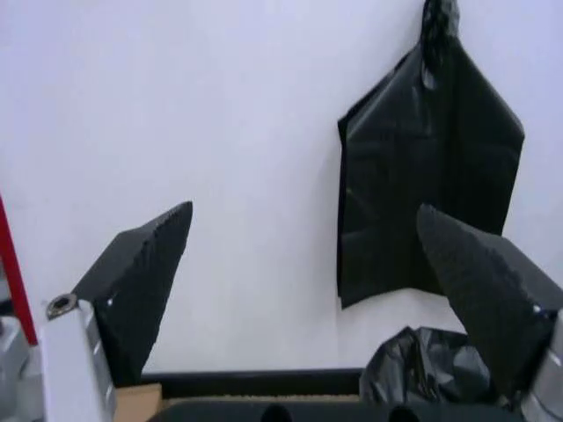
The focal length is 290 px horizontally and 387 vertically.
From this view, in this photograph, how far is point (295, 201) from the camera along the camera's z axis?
536mm

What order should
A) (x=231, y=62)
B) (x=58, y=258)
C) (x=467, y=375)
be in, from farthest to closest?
(x=58, y=258), (x=231, y=62), (x=467, y=375)

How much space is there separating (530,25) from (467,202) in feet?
0.785

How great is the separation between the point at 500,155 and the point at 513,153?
18 millimetres

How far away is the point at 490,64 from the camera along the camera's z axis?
489 millimetres

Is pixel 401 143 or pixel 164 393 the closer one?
pixel 401 143

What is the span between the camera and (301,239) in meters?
0.556

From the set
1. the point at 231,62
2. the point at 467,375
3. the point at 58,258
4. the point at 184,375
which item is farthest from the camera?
the point at 184,375

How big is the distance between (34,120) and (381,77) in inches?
23.21

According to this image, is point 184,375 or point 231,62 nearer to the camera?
point 231,62

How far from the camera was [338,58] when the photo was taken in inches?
18.68

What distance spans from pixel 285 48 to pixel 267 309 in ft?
1.234

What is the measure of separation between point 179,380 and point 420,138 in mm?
611

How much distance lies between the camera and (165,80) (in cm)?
46.9

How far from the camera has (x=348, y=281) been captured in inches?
20.89

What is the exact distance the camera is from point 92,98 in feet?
1.540

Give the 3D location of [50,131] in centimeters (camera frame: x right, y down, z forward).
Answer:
(-39.2, -10.4, 47.9)

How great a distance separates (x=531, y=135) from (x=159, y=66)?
0.671m

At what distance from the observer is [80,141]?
0.487 meters

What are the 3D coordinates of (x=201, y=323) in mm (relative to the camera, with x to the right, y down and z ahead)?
(-165, 175, 595)

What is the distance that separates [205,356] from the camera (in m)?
0.618

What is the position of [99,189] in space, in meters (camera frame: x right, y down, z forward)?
(-0.326, -0.032, 0.510)

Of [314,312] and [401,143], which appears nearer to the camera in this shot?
[401,143]
